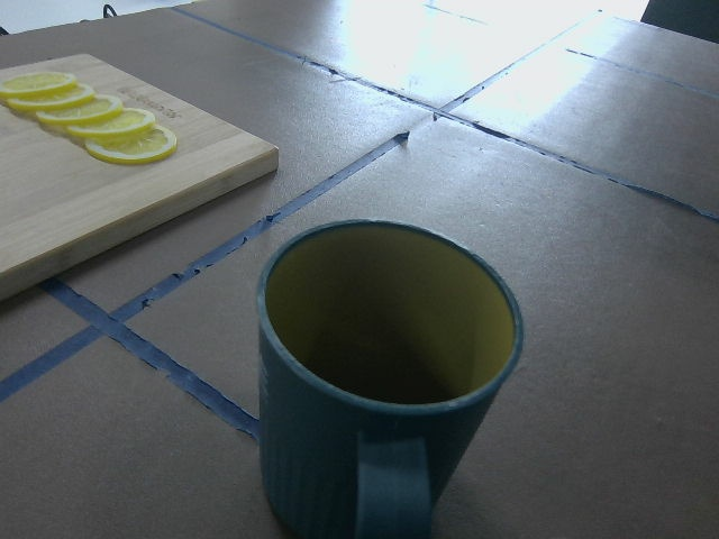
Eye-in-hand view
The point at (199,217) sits 34 cm from the camera.
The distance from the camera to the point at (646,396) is 27 cm.
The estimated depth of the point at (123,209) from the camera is 31 cm.
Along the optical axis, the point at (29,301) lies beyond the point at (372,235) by 7 cm.
